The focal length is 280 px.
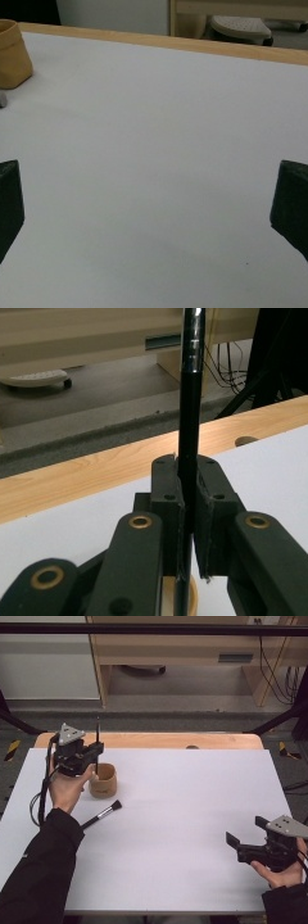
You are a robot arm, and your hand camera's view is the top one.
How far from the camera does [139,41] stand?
0.525 m

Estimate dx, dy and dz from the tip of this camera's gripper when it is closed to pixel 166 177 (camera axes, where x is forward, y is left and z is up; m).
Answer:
(0.141, -0.015, -0.015)

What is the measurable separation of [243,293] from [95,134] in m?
0.202

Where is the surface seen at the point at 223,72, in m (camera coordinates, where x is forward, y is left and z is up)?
(0.387, -0.092, 0.110)

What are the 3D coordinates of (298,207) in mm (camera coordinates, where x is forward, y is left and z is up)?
(84, -40, -15)

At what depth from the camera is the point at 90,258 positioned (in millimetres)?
199

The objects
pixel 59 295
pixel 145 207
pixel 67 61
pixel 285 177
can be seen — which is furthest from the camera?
pixel 67 61

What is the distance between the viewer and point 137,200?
0.236 meters

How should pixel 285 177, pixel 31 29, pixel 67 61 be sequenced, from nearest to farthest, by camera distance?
pixel 285 177, pixel 67 61, pixel 31 29

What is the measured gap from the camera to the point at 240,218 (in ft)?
0.726

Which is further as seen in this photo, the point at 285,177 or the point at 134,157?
the point at 134,157

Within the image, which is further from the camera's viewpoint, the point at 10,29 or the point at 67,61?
the point at 67,61

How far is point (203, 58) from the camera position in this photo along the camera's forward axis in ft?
1.378

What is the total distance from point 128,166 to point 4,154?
0.137 meters

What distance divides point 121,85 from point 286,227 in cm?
32.0

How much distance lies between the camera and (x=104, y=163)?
269 mm

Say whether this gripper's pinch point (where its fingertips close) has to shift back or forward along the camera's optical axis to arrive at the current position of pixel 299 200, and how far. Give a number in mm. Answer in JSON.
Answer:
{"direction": "back", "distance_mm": 29}

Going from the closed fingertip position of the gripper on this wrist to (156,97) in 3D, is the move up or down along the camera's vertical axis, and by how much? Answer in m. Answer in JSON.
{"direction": "up", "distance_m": 0.076}

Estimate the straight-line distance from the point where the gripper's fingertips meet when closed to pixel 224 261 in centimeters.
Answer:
12.0

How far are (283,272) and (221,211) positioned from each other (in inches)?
2.25

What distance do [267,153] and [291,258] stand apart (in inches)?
4.07

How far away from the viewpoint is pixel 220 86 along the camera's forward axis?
0.361 meters

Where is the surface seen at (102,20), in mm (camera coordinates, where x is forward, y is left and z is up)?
(1605, 306, 788)

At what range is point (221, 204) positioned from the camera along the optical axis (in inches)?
9.11

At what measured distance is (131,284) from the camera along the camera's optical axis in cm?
18.6

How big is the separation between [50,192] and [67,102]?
15.1cm
